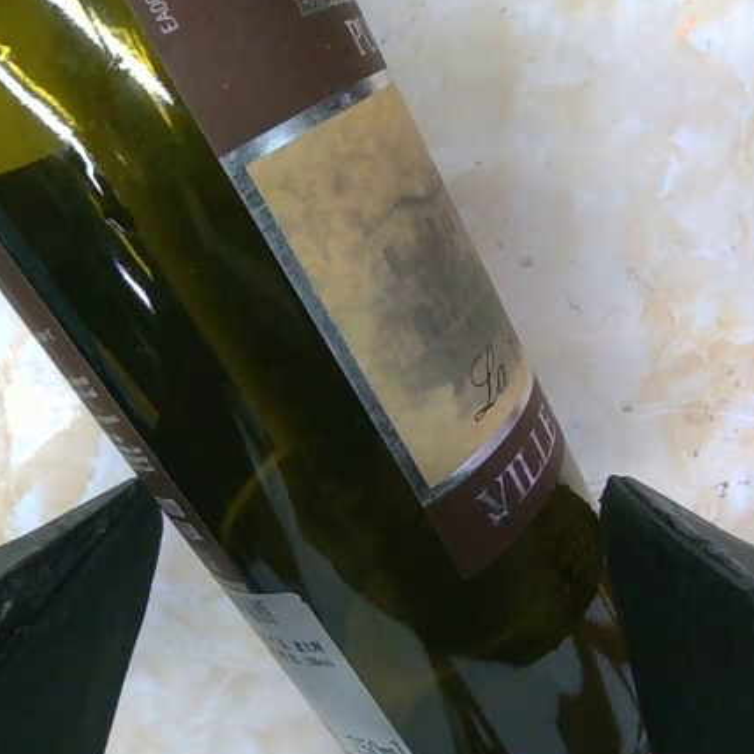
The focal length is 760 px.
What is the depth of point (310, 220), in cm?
10.6
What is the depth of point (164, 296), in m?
0.103
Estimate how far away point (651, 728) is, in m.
0.123
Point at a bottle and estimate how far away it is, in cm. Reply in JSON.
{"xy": [145, 115], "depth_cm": 9.6}
